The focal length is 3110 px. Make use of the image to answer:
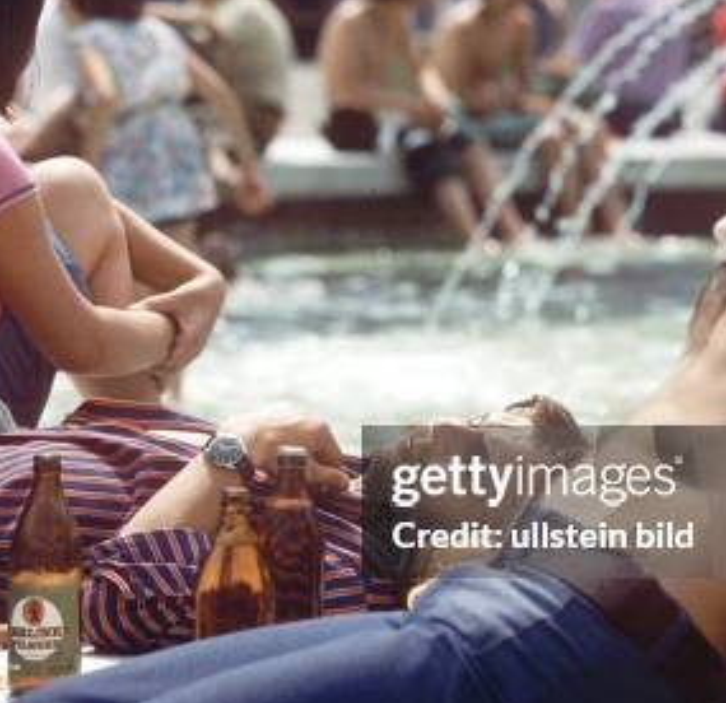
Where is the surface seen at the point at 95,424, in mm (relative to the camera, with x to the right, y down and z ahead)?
(-394, 107, 4567)

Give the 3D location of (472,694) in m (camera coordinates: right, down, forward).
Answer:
(0.11, 0.34, 3.12)

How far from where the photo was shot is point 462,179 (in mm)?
12758

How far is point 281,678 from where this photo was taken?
3.13m

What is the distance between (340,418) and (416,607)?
5.53 metres

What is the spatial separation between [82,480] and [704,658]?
1.34 m

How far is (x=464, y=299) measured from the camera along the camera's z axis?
11.7 metres

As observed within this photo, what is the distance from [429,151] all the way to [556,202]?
81 cm

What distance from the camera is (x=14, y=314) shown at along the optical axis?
4.74 meters

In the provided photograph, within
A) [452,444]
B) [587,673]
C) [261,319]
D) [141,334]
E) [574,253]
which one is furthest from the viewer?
[574,253]

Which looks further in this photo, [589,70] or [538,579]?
[589,70]

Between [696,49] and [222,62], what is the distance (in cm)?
682

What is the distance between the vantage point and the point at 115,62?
8791 mm

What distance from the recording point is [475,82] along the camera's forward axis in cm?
1324

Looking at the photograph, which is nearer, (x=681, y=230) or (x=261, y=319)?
(x=261, y=319)

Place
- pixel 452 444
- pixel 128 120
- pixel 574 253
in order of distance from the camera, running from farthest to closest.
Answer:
pixel 574 253
pixel 128 120
pixel 452 444

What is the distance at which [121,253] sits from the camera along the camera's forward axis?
5059mm

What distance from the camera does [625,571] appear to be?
10.4ft

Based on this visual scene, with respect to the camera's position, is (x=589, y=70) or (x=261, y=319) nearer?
(x=261, y=319)

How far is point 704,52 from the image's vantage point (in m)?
17.5

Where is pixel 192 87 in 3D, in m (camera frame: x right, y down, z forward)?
(-0.51, -0.79, 9.30)

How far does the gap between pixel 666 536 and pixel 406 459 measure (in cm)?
74

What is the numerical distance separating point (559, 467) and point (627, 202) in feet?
31.7
